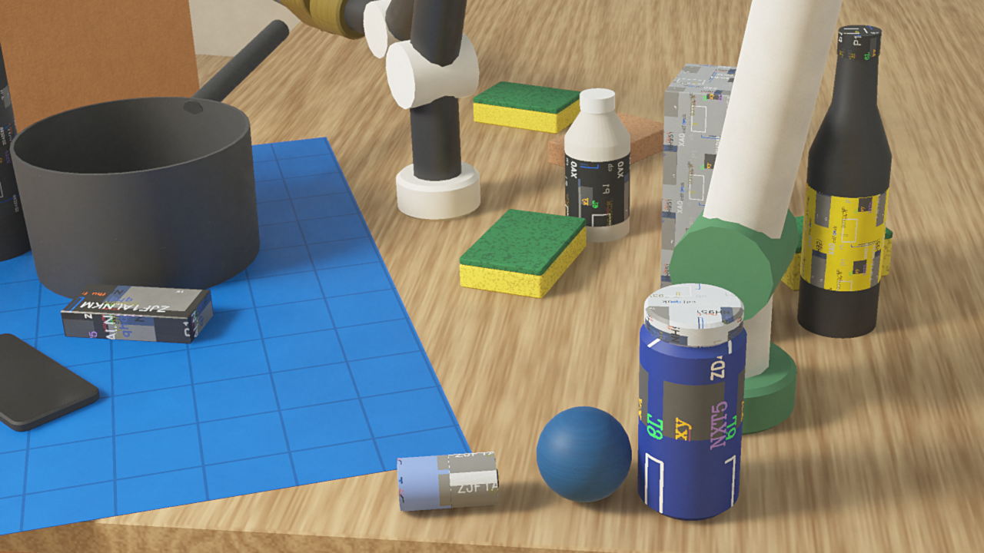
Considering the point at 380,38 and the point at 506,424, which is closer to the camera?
the point at 506,424

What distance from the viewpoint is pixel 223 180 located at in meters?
1.164

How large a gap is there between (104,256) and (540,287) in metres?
0.355

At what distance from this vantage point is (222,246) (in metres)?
1.183

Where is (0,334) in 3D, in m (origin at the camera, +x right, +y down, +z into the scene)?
(-0.384, 0.045, 1.100)

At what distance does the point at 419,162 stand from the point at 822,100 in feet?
1.748

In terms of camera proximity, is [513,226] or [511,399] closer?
[511,399]

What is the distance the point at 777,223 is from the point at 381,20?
26.90 inches

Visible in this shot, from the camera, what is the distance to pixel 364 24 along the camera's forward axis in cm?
151.4

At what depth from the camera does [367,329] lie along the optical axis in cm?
110.6

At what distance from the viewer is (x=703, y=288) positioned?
2.770ft

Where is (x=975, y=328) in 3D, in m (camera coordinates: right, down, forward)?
(0.370, 0.040, 1.077)

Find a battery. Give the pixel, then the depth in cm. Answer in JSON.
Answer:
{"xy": [447, 481], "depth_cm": 86.3}

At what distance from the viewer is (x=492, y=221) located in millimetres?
1297

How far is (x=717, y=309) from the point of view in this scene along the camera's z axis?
2.684ft

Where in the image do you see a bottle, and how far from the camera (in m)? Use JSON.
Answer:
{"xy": [846, 197], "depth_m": 1.021}

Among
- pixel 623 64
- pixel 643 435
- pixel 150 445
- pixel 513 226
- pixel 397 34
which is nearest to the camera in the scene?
pixel 643 435

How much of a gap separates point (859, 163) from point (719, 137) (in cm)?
10.4

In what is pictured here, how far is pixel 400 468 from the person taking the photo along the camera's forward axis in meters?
0.867
